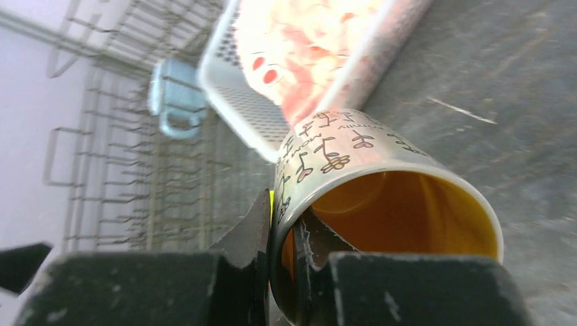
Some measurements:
whats closer to the camera the spot at (x=429, y=161) or the spot at (x=121, y=83) -> spot at (x=429, y=161)
Check whether the distance from the camera to the spot at (x=376, y=157) exceeds 200 mm. -> no
Of the spot at (x=33, y=183) and the spot at (x=318, y=236), which has the smaller depth? -> spot at (x=318, y=236)
Tell me if the spot at (x=191, y=58) is nearer to the camera than 410 mm. -> no
Let me know the depth of the spot at (x=69, y=181). In mm, please. Digits only. -> 695
Tell me the distance between the spot at (x=318, y=236) and the spot at (x=33, y=183). In mm, please. Digits only. -> 809
Say how far the spot at (x=429, y=161) is from the spot at (x=69, y=181). In mm, please. Digits only. -> 825
